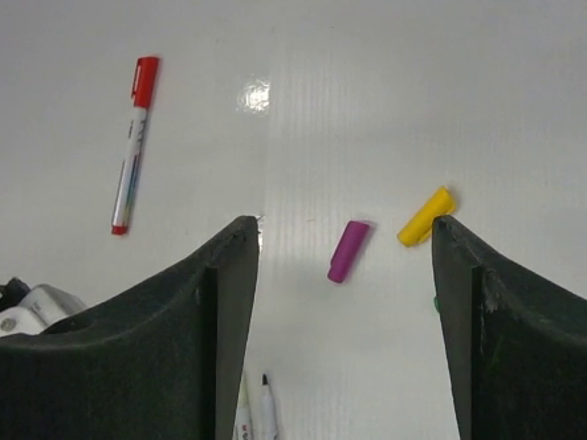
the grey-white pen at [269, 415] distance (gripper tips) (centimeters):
24.2
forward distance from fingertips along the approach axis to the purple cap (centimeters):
9.1
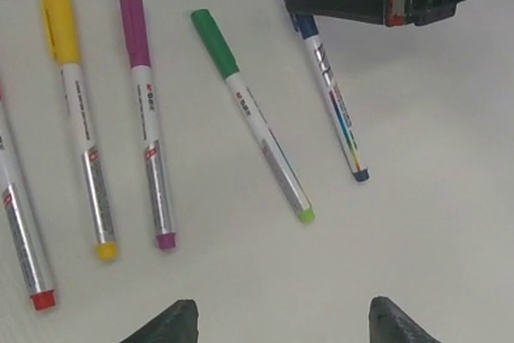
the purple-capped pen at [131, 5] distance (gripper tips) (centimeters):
21.1
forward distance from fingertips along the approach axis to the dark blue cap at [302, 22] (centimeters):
24.1
